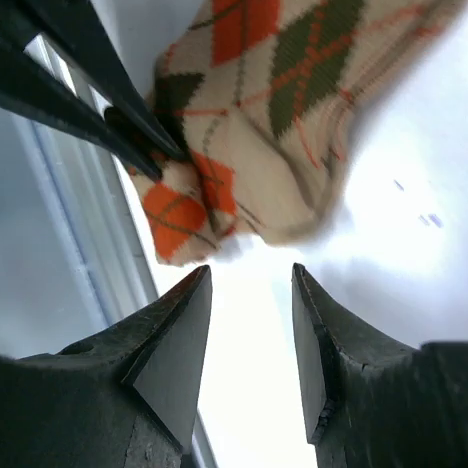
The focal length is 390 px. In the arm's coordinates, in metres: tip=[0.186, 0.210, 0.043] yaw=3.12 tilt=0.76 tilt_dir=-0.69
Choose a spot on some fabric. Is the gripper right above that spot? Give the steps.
Fabric: pixel (259, 90)
Going straight down, the gripper lands at: (301, 240)
Error right in the image ~ -0.013 m
Error up in the image ~ 0.064 m
Image right, in the arm's axes = (cos(yaw), sin(yaw)) = (cos(3.12), sin(3.12)) = (-1.000, 0.022)
Image up, in the arm's axes = (-sin(yaw), cos(yaw)) = (-0.022, -1.000)
Move = error right * image right + error up * image up = -0.013 * (-1.000, 0.022) + 0.064 * (-0.022, -1.000) = (0.012, -0.064) m
Goal = tip + move = (0.186, 0.210) + (0.012, -0.064) = (0.198, 0.146) m
Distance to move = sqrt(0.012**2 + (-0.064)**2) = 0.065 m
Lined up (within 0.02 m)? 0.065 >= 0.02, so no
